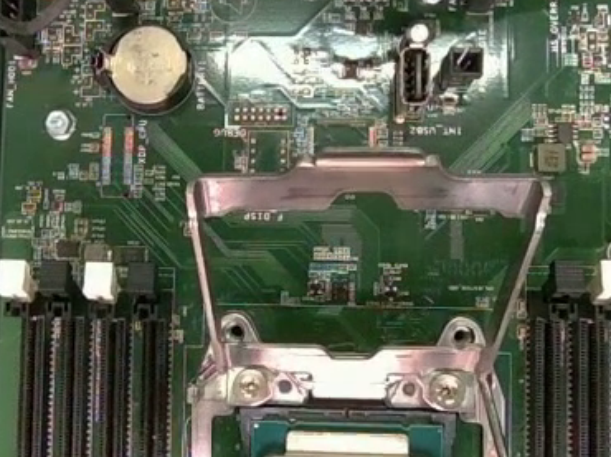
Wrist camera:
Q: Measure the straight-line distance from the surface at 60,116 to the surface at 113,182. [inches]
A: around 0.9in
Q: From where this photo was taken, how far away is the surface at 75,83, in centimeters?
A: around 16.8cm
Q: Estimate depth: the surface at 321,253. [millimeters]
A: around 163mm
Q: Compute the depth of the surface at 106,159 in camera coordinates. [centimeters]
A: around 16.6cm
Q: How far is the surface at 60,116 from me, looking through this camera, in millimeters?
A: around 166mm
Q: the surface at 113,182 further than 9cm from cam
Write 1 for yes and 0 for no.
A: 1
